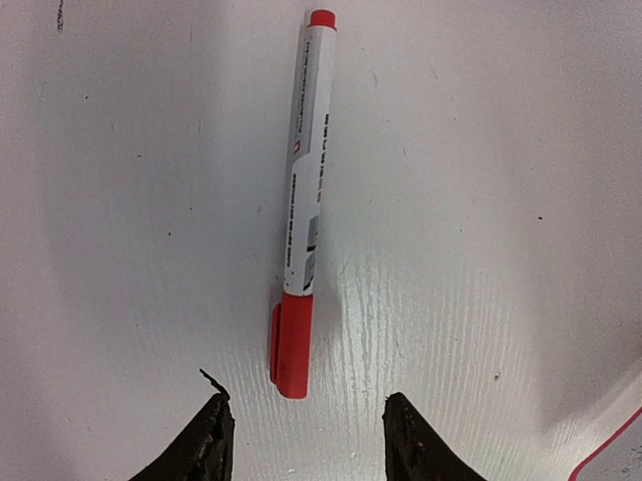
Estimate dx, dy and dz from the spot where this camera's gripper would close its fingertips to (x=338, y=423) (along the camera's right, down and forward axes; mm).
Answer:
(11, 33, 43)

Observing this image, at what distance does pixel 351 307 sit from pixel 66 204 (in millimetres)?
121

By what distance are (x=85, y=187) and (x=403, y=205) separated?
0.405ft

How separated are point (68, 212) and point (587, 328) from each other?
26.7 cm

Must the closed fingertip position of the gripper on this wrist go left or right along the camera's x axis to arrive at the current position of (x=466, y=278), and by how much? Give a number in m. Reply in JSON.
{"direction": "right", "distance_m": 0.065}

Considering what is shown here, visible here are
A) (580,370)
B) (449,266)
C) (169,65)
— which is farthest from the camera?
(580,370)

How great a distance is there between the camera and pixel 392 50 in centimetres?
11.7

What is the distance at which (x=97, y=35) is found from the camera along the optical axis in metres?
0.103

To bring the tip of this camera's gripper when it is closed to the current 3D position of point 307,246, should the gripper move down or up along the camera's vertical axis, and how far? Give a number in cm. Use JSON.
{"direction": "up", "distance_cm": 4.8}

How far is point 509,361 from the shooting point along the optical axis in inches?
5.65

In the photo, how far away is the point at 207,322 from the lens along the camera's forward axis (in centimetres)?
12.4

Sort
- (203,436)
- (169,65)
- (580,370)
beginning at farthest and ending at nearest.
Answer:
(580,370) → (169,65) → (203,436)

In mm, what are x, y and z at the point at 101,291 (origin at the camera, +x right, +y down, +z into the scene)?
(-84, 23, 118)

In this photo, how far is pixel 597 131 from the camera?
13.3 centimetres

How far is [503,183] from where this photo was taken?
0.426 ft

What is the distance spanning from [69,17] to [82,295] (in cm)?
12.0

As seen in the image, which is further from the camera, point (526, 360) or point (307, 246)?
point (526, 360)

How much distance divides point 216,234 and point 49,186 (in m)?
0.075

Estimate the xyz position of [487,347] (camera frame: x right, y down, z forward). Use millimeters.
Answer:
(82, 53, 140)

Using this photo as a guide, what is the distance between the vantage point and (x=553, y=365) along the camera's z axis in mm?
149

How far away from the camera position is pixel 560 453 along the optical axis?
0.165 meters

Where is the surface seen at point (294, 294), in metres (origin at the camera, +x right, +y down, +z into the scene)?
(-0.006, 0.021, 0.120)

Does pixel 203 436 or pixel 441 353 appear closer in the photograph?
pixel 203 436

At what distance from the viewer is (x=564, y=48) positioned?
12.5 cm

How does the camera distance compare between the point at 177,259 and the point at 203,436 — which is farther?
the point at 177,259

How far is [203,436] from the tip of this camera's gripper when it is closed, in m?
0.037
